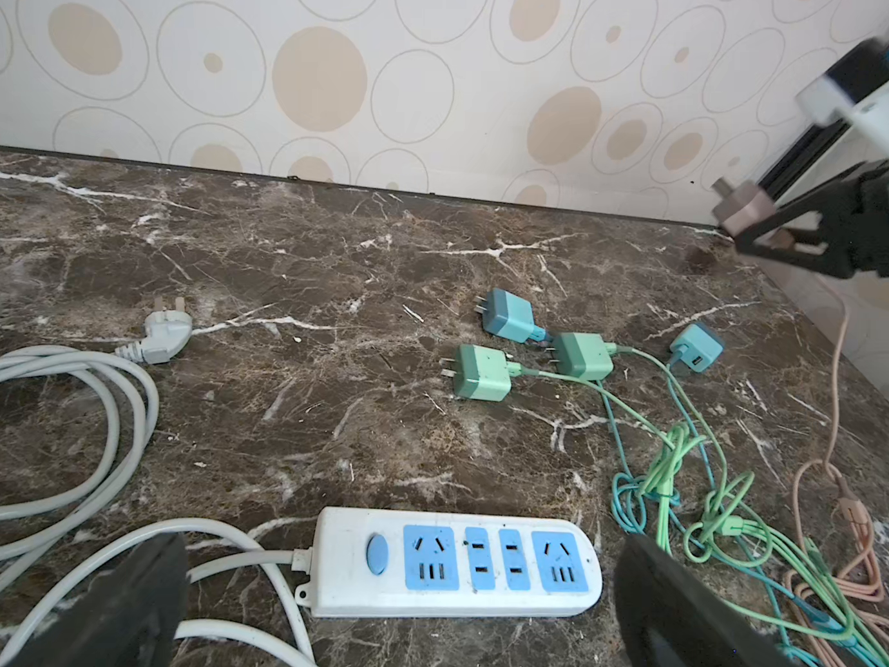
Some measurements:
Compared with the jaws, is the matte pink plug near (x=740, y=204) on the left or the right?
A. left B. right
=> B.
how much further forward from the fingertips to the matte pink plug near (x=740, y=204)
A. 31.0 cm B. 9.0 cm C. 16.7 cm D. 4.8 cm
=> A.
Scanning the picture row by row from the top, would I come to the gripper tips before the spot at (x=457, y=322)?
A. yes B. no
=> B.
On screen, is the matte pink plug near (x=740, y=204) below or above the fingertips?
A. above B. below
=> A.
